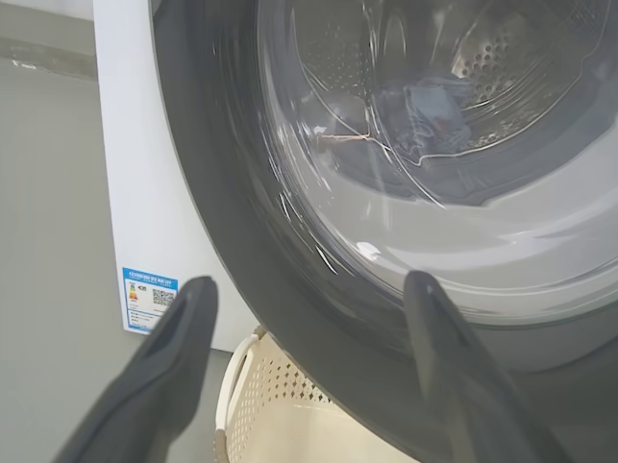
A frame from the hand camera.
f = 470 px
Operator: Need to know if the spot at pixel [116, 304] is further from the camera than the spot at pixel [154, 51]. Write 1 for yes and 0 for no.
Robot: 1
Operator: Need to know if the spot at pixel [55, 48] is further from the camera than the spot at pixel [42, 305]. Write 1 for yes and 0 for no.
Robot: 1
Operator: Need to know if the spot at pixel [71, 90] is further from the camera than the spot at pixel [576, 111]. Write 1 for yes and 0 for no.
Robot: 1
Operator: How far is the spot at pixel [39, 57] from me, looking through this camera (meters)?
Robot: 1.021 m
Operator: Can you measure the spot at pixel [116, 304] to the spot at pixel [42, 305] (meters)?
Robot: 0.094 m
